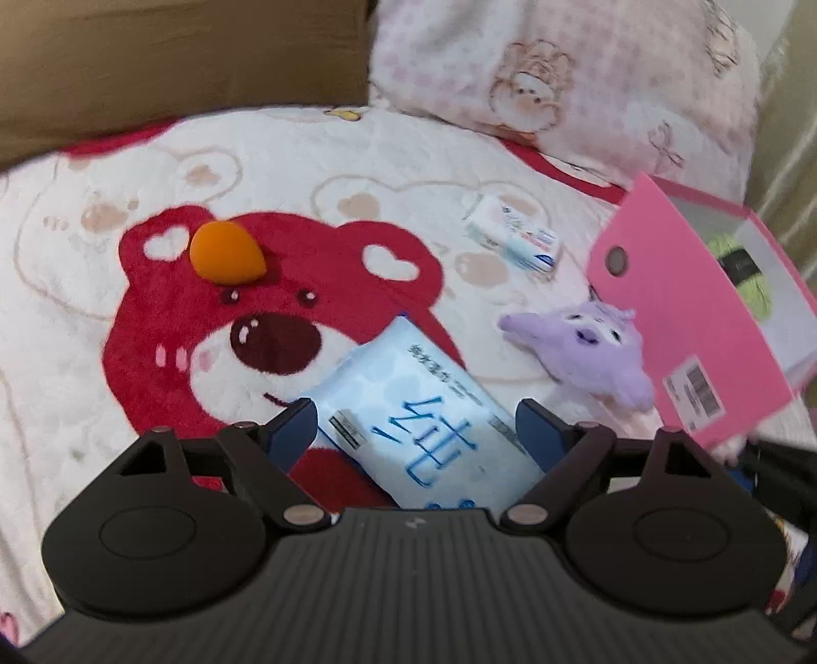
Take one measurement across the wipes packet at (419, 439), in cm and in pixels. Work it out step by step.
Physical size ≈ 6.9 cm
Opposite edges: (376, 483), (476, 383)
Apparent size = √((476 − 376)² + (483 − 383)²) = 141 px
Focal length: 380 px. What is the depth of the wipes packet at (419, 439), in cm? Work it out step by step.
Depth = focal length × physical size ÷ apparent size = 380 × 6.9 ÷ 141 = 18.6 cm
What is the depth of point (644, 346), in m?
0.26
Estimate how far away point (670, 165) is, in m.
0.41
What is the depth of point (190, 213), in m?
0.25
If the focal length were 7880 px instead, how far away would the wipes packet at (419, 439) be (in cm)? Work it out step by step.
Depth = focal length × physical size ÷ apparent size = 7880 × 6.9 ÷ 141 = 385.6 cm
